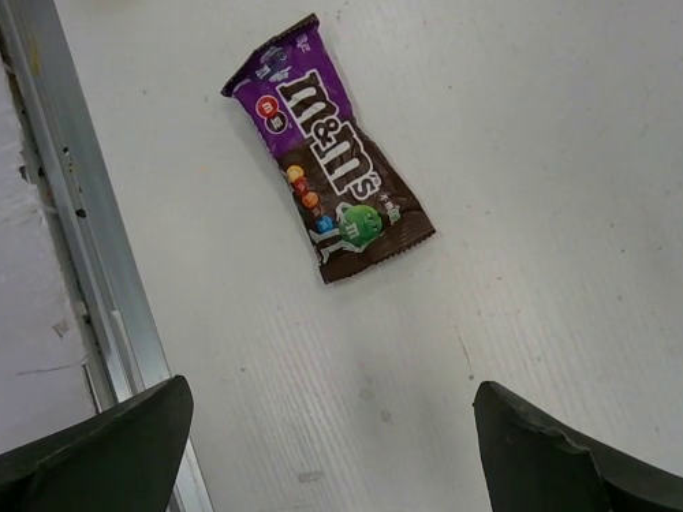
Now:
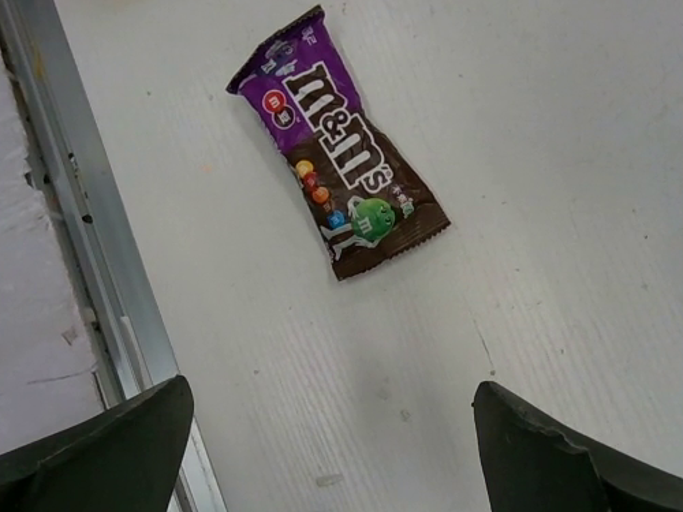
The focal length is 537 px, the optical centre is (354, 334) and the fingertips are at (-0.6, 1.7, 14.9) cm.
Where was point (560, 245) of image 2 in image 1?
[541, 255]
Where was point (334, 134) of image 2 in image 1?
[325, 141]
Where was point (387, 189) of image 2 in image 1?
[375, 196]
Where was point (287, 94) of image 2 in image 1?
[280, 100]
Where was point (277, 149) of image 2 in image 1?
[269, 153]
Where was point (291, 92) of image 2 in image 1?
[284, 98]
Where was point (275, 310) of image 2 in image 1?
[263, 310]
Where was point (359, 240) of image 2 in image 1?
[347, 245]
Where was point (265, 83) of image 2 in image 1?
[259, 89]
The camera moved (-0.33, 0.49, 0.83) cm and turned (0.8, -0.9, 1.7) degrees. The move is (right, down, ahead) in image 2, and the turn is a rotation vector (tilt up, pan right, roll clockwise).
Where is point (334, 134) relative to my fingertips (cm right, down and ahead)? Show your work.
Match in image 1: (325, 141)
Lens distortion: small
Corrected for the turn = (325, 141) rotated by (-0.8, 0.9, -1.7) degrees = (328, 150)
Disparity in y = 150 - 134 = 16 px
Pixels from centre = 150 - 334 = -184 px
Depth = (focal length * move down - pixels from centre * move ahead) / disparity = (537 * 0.49 - (-184) * 0.83) / 16 = (263.13 - (-152.72)) / 16 = 415.85 / 16 = 26.0 cm
Right of the camera = (x - centre x) * depth / focal length = (334 - 354) * 26.0 / 537 = -1.0 cm
Down from the camera = (y - centre y) * depth / focal length = (134 - 334) * 26.0 / 537 = -9.7 cm
From the fingertips = (right, down, depth) - fingertips = (-1.0, -9.7, 26.0) - (-0.6, 1.7, 14.9) = (-0.4, -11.4, 11.1) cm
Is that point where the fingertips would close? no
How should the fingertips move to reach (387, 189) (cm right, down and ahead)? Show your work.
Match in image 1: (375, 196)
Lens distortion: small
Corrected for the turn = (375, 196) rotated by (-0.8, 0.9, -1.7) degrees = (379, 203)
Disparity in y = 203 - 189 = 14 px
Pixels from centre = 203 - 334 = -131 px
Depth = (focal length * move down - pixels from centre * move ahead) / disparity = (537 * 0.49 - (-131) * 0.83) / 14 = (263.13 - (-108.73)) / 14 = 371.86 / 14 = 26.6 cm
Right of the camera = (x - centre x) * depth / focal length = (387 - 354) * 26.6 / 537 = 1.6 cm
Down from the camera = (y - centre y) * depth / focal length = (189 - 334) * 26.6 / 537 = -7.2 cm
From the fingertips = (right, down, depth) - fingertips = (1.6, -7.2, 26.6) - (-0.6, 1.7, 14.9) = (2.2, -8.9, 11.7) cm
Is that point where the fingertips would close? no
